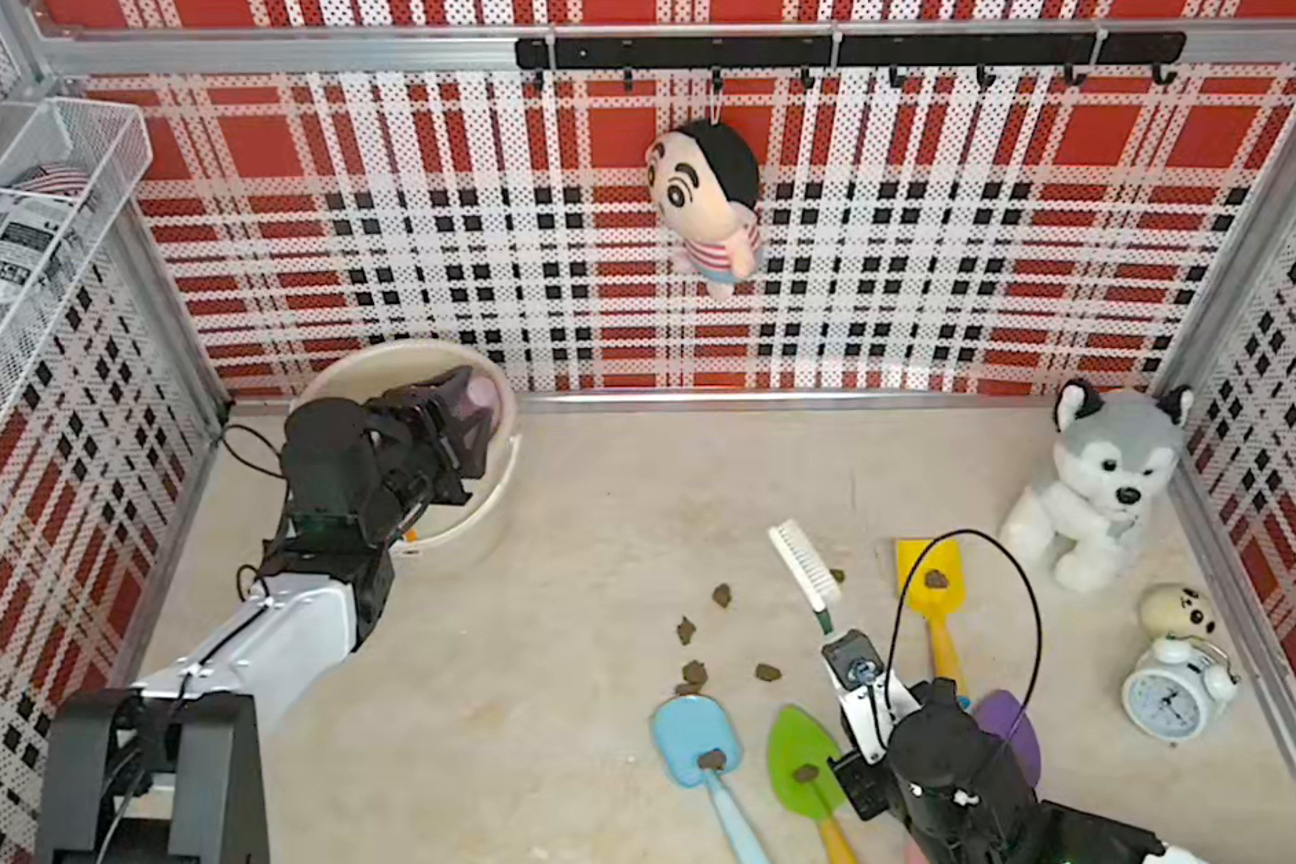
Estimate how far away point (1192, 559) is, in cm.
110.2
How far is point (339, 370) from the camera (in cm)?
101.9
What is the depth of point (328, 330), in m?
1.21
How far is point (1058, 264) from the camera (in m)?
1.14
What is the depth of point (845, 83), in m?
0.97
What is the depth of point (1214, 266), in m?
1.13
